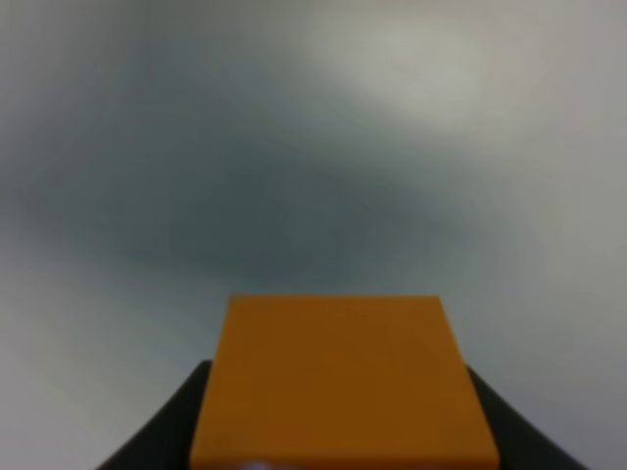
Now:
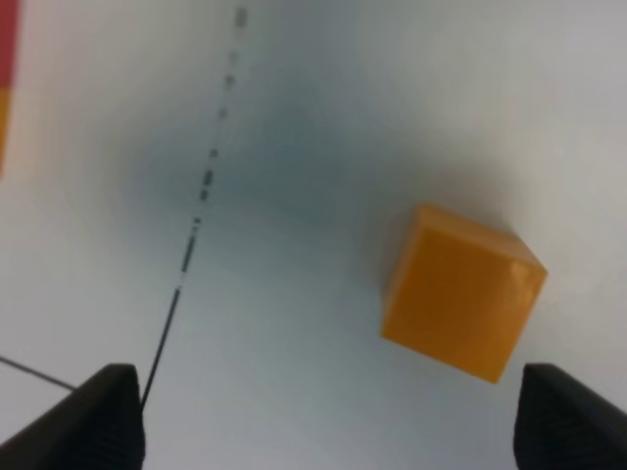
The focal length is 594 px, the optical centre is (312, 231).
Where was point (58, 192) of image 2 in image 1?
out of view
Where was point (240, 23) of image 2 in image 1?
out of view
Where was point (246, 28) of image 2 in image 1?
out of view
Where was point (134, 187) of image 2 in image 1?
out of view
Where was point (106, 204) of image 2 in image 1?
out of view
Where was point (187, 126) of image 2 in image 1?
out of view
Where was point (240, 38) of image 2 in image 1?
out of view
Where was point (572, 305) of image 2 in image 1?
[522, 16]
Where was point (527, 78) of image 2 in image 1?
out of view
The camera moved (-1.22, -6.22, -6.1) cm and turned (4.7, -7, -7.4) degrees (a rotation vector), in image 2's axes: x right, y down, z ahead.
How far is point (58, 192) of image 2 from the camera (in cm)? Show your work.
Match in image 1: out of view, so can't triangulate
Depth by eye ≈ 24.6 cm
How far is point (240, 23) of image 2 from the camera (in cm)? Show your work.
Match in image 1: out of view, so can't triangulate
Depth by eye ≈ 20.7 cm
